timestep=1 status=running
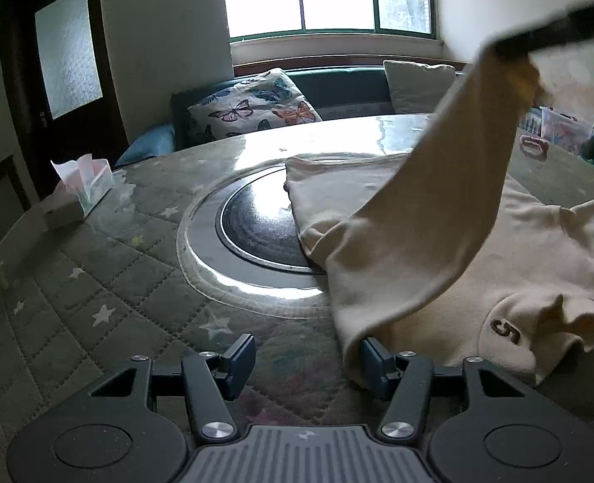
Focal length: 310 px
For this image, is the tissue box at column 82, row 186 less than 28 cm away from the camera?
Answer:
no
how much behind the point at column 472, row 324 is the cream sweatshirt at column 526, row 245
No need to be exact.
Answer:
approx. 5 cm
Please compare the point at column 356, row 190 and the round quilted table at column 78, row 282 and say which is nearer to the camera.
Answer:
the round quilted table at column 78, row 282
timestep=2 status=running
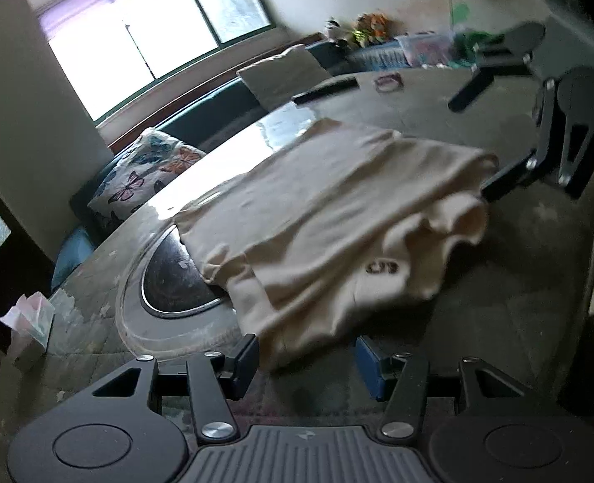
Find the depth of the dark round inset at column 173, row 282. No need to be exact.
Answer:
approx. 32 cm
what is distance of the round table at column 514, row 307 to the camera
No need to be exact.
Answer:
approx. 14 cm
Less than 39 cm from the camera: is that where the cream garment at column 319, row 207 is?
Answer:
yes
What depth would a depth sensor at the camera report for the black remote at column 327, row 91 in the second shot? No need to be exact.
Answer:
approx. 67 cm
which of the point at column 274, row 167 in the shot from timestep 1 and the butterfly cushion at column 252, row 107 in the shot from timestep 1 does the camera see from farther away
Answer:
the butterfly cushion at column 252, row 107 in the shot from timestep 1
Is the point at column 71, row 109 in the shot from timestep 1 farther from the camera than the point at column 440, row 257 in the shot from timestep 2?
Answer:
yes
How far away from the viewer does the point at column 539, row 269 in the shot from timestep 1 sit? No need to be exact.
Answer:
approx. 18 cm
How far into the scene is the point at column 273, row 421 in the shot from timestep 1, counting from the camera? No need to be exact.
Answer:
approx. 14 cm
